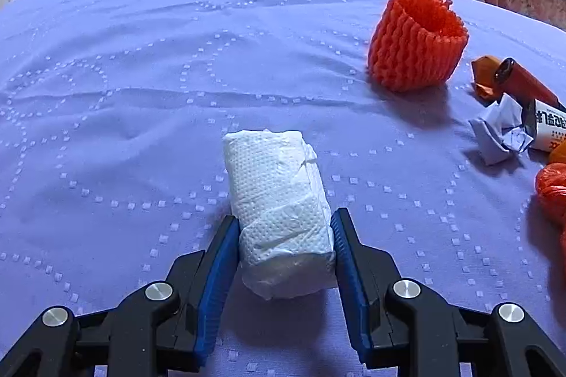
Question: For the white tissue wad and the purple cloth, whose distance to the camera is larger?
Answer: the purple cloth

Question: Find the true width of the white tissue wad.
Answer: ~3.0cm

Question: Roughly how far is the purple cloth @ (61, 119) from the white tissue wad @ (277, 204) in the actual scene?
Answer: ~15.7cm

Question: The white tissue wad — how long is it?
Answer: ~6.0cm

